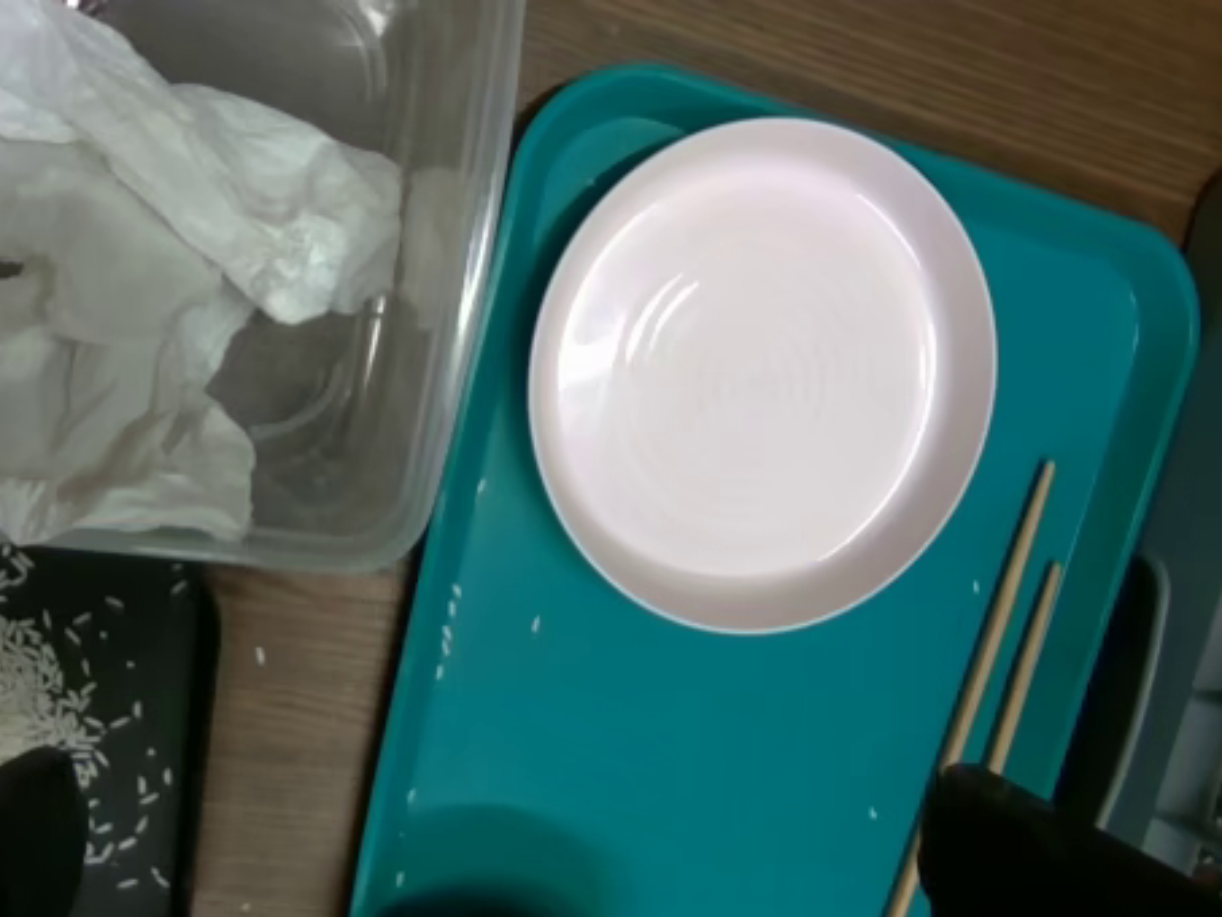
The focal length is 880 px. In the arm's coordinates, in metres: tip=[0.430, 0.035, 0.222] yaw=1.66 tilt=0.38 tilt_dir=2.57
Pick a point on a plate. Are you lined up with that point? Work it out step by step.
Plate: pixel (764, 360)
Spot straight below the gripper: (384, 545)
Error right in the image ~ 0.154 m
Error up in the image ~ 0.044 m
Image right, in the arm's axes = (cos(yaw), sin(yaw)) = (cos(1.66), sin(1.66)) = (-0.089, 0.996)
Image up, in the arm's axes = (-sin(yaw), cos(yaw)) = (-0.996, -0.089)
Move = error right * image right + error up * image up = 0.154 * (-0.089, 0.996) + 0.044 * (-0.996, -0.089) = (-0.058, 0.149) m
Goal = tip + move = (0.430, 0.035) + (-0.058, 0.149) = (0.372, 0.184) m
Length of the move = sqrt((-0.058)**2 + 0.149**2) = 0.160 m
Lined up (within 0.02 m)? 0.160 >= 0.02, so no
